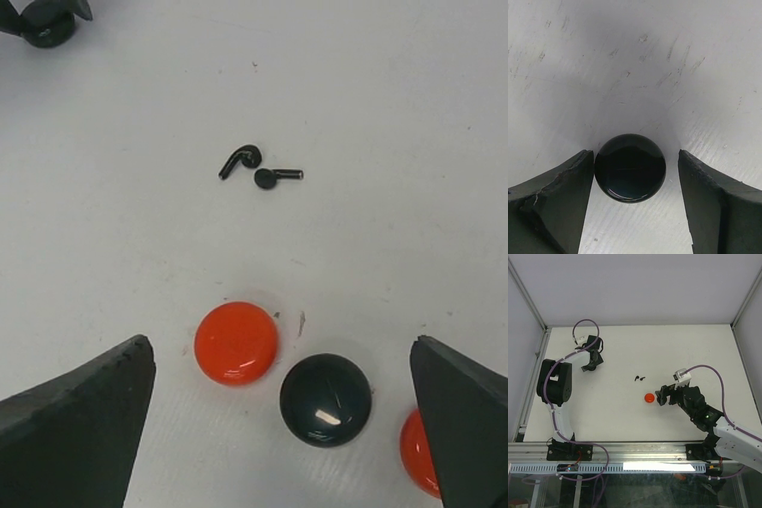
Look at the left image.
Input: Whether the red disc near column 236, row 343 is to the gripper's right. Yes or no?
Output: no
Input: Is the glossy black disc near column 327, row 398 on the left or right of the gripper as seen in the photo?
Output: The answer is right.
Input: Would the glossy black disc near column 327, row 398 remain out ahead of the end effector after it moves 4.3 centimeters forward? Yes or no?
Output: no
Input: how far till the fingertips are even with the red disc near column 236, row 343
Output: Still 6.2 centimeters.
